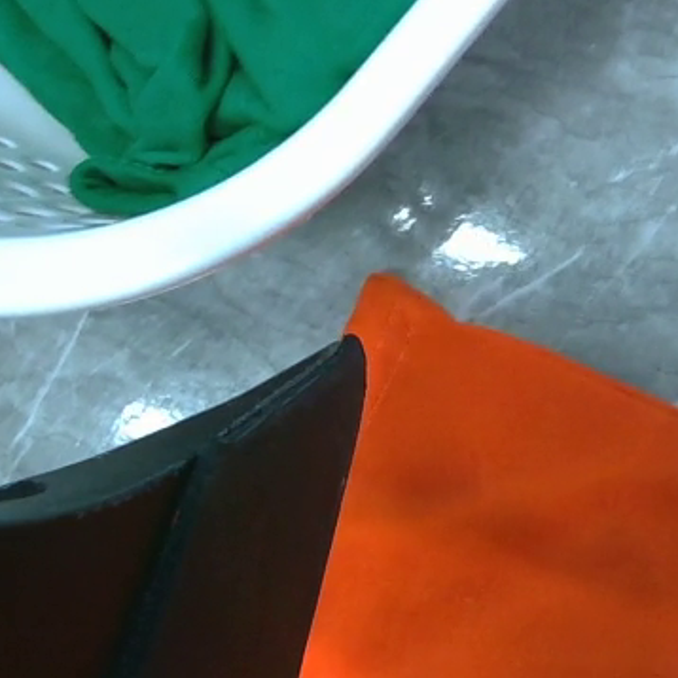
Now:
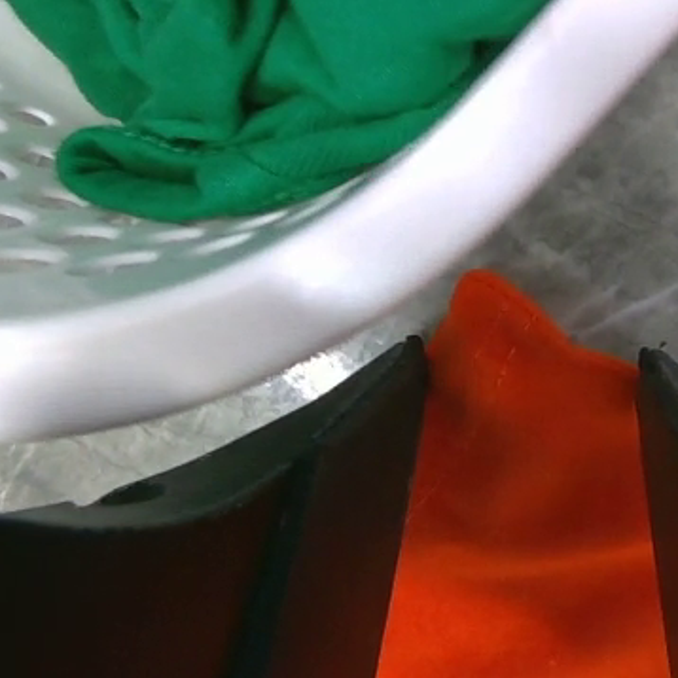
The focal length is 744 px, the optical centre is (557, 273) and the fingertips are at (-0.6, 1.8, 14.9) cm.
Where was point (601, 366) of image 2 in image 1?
[497, 340]
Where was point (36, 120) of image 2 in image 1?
[45, 168]
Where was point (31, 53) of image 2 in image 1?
[41, 123]
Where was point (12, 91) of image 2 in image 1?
[26, 149]
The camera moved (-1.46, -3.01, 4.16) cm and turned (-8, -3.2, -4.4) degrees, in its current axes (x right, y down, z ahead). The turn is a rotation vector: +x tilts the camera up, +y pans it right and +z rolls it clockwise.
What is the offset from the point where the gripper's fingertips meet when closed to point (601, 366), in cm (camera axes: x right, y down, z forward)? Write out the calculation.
Match in image 1: (497, 340)
Lens distortion: small
Without the rotation = (497, 340) rotated by (8, 3.2, 4.4) degrees = (538, 233)
Parallax in y = 233 - 366 = -133 px
Pixels from centre = 233 - 273 = -40 px
Depth = (focal length × move down - pixels from centre × move ahead) / parallax = (744 × (-3.01) - (-40) × 4.16) / (-133) = (-2239.44 - (-166.4)) / (-133) = -2073.04 / (-133) = 15.6 cm
Right of the camera = (x - centre x) × depth / focal length = (601 - 557) × 15.6 / 744 = 0.9 cm
Down from the camera = (y - centre y) × depth / focal length = (366 - 273) × 15.6 / 744 = 1.9 cm
Offset = (right, down, depth) - fingertips = (0.9, 1.9, 15.6) - (-0.6, 1.8, 14.9) = (1.5, 0.1, 0.7) cm
Would closing now pinch that exact spot? yes
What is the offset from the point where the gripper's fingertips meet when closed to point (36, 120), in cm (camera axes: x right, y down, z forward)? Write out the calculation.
Match in image 1: (45, 168)
Lens distortion: small
Without the rotation = (45, 168) rotated by (8, 3.2, 4.4) degrees = (102, 27)
Parallax in y = 27 - 120 = -93 px
Pixels from centre = 27 - 273 = -246 px
Depth = (focal length × move down - pixels from centre × move ahead) / parallax = (744 × (-3.01) - (-246) × 4.16) / (-93) = (-2239.44 - (-1023.36)) / (-93) = -1216.08 / (-93) = 13.1 cm
Right of the camera = (x - centre x) × depth / focal length = (36 - 557) × 13.1 / 744 = -9.2 cm
Down from the camera = (y - centre y) × depth / focal length = (120 - 273) × 13.1 / 744 = -2.7 cm
Offset = (right, down, depth) - fingertips = (-9.2, -2.7, 13.1) - (-0.6, 1.8, 14.9) = (-8.6, -4.5, -1.8) cm
Would closing now pinch that exact spot? no
